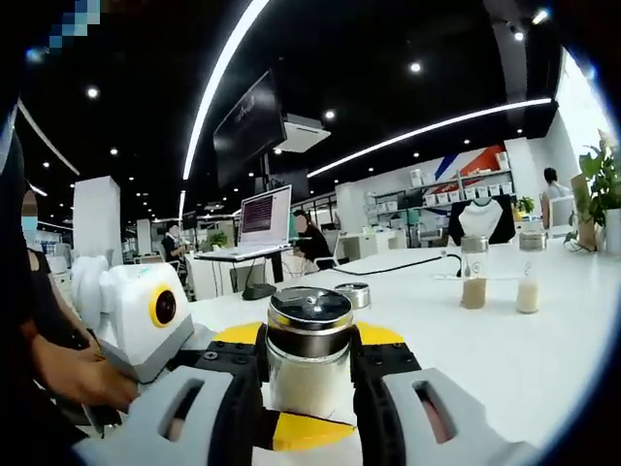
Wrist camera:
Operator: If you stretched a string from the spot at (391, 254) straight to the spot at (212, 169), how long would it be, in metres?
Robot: 4.818m
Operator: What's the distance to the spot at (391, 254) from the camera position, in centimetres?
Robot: 101.1cm
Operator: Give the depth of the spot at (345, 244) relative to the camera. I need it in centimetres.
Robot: 423.5cm
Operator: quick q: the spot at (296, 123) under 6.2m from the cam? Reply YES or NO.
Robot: YES
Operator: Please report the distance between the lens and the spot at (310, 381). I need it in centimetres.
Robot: 9.1cm
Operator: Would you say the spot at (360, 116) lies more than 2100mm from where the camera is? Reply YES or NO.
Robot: YES
